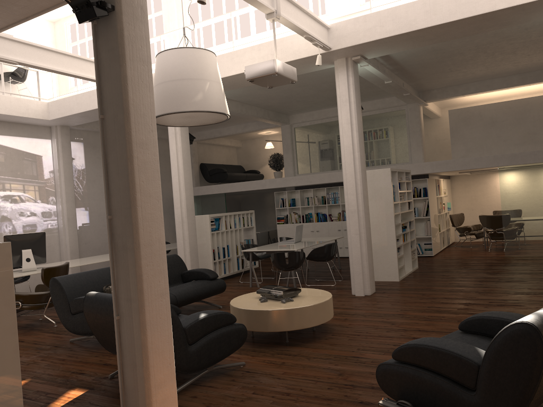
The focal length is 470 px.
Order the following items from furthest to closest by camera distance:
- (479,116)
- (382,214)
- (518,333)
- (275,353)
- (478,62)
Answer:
(479,116)
(478,62)
(382,214)
(275,353)
(518,333)

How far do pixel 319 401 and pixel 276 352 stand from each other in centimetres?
178

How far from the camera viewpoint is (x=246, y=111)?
15.1 m

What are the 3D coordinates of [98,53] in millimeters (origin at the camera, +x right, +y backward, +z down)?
(-1636, -4445, -1421)

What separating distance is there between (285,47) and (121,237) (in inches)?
261

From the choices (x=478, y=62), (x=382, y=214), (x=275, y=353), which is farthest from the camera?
(x=478, y=62)

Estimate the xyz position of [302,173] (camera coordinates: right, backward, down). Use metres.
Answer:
(1.17, -17.71, -1.15)

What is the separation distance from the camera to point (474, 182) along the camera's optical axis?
18249mm

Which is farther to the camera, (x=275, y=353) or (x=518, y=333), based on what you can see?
(x=275, y=353)

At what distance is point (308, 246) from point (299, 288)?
11.9 feet

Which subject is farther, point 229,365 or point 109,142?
point 229,365

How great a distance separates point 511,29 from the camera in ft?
32.4

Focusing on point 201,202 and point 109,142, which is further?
point 201,202

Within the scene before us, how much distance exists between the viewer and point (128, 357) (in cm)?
440

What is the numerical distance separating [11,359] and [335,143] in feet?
46.4

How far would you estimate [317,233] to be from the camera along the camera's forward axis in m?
16.8

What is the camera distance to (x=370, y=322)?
773 centimetres

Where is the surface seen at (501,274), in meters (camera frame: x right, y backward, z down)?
(5.43, -11.07, 1.67)

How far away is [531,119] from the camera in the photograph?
1426 cm

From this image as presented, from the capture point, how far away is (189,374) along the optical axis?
19.4 ft

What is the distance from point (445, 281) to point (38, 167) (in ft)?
39.1

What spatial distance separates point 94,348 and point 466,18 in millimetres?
8289

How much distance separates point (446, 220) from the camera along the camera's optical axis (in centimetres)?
1761
